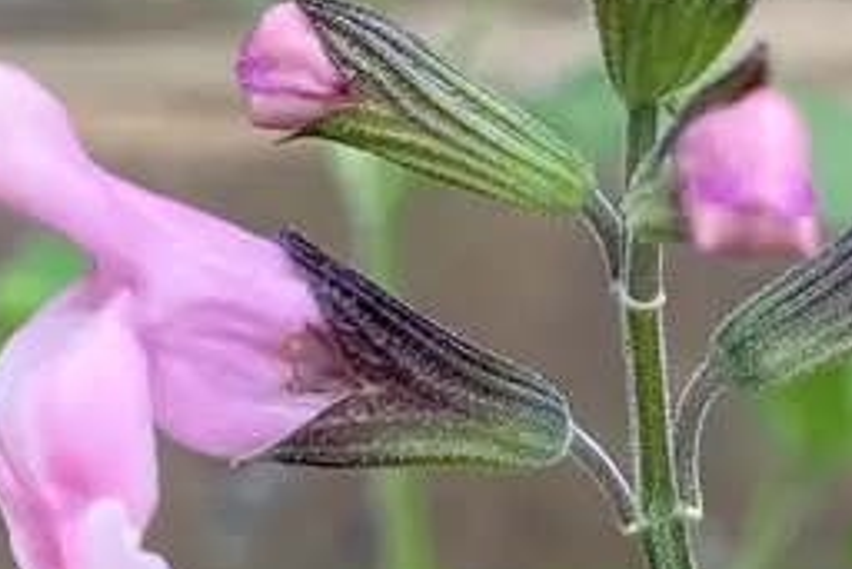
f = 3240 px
How far into the scene is the flower bud at (x=407, y=104), counting from the camera in millimetres?
Answer:
It's about 152 mm away.
What's the as-the-crow-flies distance from point (x=148, y=291) to the pink flower at (x=104, y=364) in millimetres?
Answer:
It's about 9 mm.
Quick one: depth of the pink flower at (x=104, y=364) in millimetres?
Answer:
148 mm.
